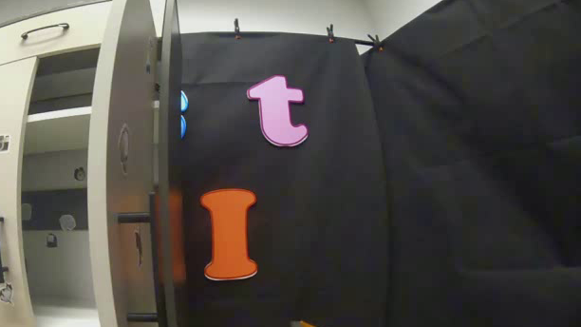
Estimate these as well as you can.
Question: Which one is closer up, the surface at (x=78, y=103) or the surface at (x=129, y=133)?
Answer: surface at (x=129, y=133)

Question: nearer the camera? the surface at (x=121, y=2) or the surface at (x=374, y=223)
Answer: surface at (x=121, y=2)

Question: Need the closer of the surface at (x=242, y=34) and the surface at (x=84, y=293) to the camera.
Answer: surface at (x=84, y=293)

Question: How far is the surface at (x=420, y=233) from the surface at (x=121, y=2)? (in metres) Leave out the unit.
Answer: 1.000

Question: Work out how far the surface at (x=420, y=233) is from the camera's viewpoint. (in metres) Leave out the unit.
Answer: 0.917

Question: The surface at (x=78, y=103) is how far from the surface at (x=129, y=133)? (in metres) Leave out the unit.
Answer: 0.590

